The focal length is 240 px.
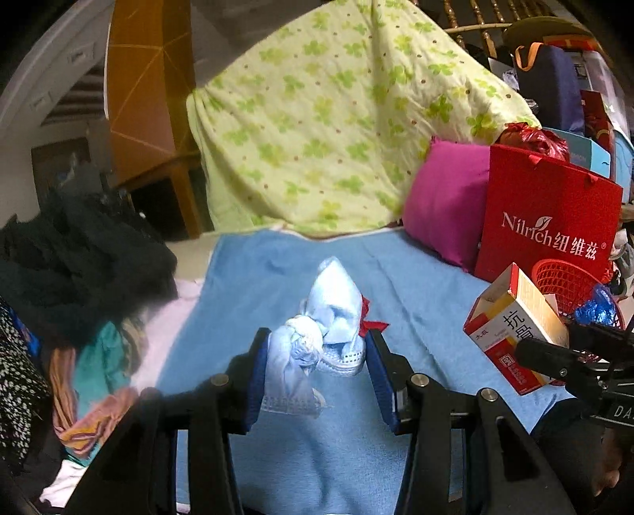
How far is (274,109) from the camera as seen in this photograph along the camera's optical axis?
924 mm

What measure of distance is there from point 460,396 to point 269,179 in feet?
3.396

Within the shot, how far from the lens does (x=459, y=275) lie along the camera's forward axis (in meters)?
0.546

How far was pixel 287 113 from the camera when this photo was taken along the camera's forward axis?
0.935 meters

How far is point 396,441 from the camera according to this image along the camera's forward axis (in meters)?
0.252

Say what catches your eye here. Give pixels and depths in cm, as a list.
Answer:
- knotted face mask [321, 329]: 11.1 cm
- blue blanket [416, 285]: 54.1 cm

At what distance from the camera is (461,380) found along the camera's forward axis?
0.996 feet

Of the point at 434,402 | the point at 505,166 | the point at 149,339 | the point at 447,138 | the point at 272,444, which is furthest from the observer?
the point at 447,138

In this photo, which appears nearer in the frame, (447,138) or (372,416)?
(372,416)

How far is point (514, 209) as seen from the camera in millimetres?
363

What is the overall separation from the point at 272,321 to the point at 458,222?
0.522m

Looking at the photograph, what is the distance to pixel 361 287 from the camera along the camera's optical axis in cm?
57.3

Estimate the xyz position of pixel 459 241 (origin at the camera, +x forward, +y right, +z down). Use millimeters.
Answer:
(553, 375, -79)

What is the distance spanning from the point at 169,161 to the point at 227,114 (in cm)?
35.6

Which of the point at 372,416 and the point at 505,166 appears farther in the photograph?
the point at 505,166

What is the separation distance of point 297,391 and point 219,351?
424mm

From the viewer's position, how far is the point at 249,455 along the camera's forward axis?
0.262m

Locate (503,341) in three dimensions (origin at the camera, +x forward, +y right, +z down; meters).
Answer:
(0.118, 0.121, 0.046)
